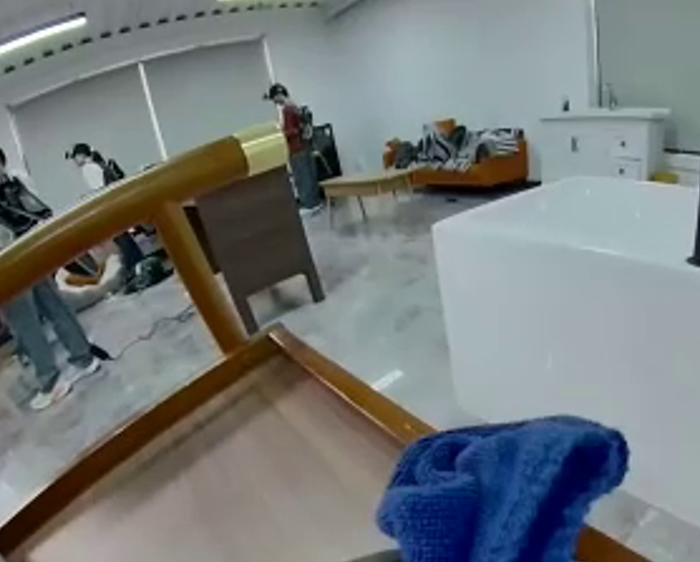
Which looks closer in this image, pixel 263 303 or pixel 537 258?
pixel 537 258

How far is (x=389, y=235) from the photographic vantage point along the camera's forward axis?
10.417ft

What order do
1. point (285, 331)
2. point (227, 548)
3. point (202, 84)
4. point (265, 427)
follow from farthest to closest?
point (202, 84) → point (285, 331) → point (265, 427) → point (227, 548)

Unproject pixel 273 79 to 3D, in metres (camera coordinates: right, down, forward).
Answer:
(-1.145, -2.780, 5.392)

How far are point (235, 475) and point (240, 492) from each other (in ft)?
0.04

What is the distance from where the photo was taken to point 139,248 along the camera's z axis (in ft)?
13.96

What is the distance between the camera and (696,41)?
7.103 ft

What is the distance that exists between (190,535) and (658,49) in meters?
4.06

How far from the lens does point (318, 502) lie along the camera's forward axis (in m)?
0.15

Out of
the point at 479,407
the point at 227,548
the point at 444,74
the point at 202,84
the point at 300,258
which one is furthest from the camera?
the point at 202,84

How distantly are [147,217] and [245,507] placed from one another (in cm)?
17.9

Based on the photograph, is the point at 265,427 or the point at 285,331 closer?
the point at 265,427

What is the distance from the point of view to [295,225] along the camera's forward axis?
2055 mm

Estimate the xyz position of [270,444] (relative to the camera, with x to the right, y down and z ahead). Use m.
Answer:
(-0.044, 0.082, 0.192)

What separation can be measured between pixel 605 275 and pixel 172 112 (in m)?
5.50

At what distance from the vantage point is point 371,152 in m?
5.66

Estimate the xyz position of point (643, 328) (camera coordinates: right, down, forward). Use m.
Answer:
(0.490, 0.063, 0.520)

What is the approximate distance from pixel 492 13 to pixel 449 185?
72.62 inches

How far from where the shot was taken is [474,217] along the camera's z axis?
89.1cm

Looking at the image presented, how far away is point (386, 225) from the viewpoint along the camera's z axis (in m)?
3.50

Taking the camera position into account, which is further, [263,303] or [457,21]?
[457,21]

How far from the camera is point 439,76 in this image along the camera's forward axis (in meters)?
4.28

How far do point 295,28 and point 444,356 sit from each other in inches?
219.75
